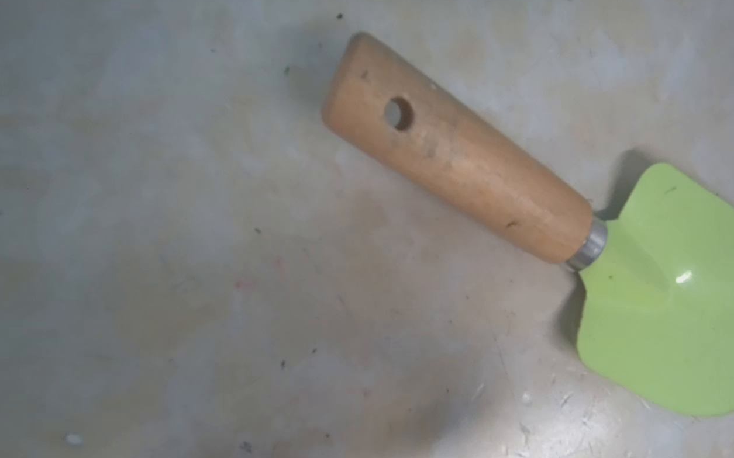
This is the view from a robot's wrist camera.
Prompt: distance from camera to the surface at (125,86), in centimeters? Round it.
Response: That's 13 cm.

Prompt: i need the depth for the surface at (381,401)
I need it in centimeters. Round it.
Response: 12 cm or so.

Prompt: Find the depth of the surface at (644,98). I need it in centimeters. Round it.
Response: The surface at (644,98) sits about 13 cm away.

